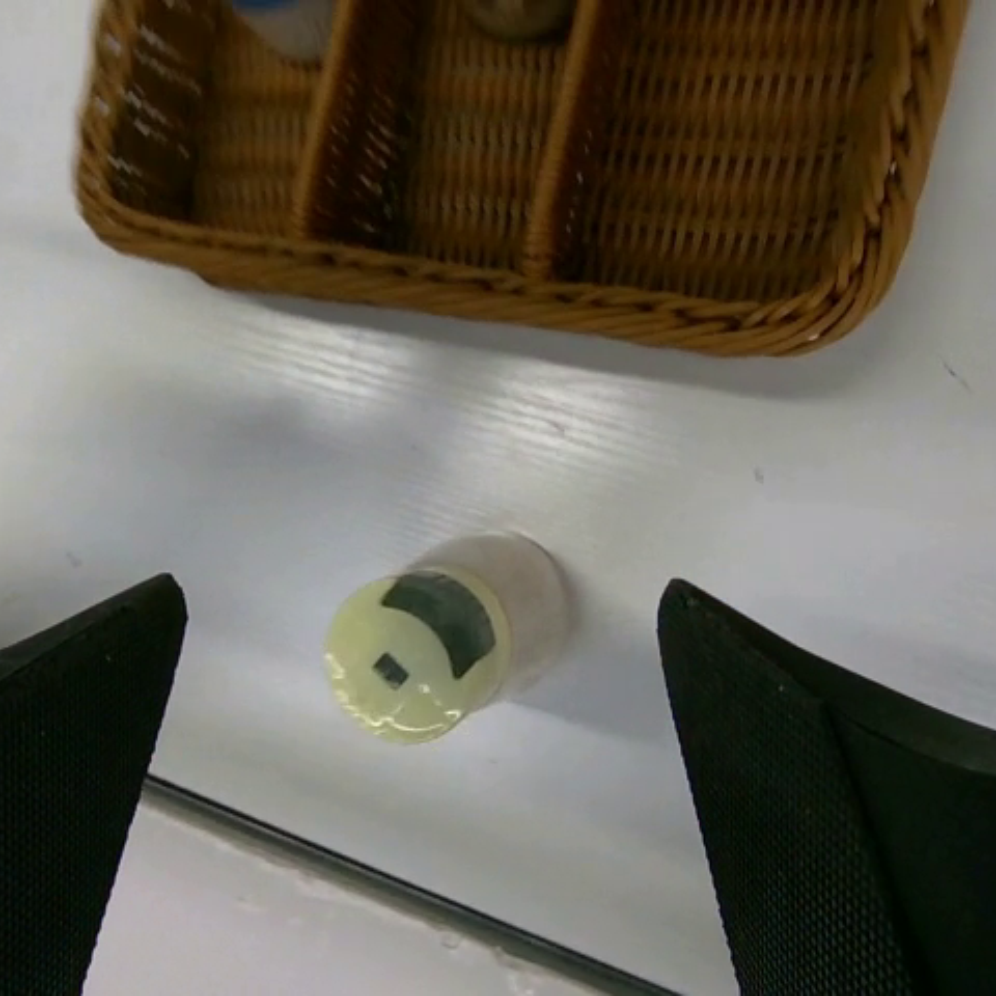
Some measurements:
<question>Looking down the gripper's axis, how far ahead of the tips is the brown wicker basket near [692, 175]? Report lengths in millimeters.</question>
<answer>Roughly 197 millimeters.</answer>
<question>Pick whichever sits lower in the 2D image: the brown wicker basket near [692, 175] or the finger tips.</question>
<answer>The finger tips.</answer>
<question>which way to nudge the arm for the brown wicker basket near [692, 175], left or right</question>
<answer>Right.</answer>
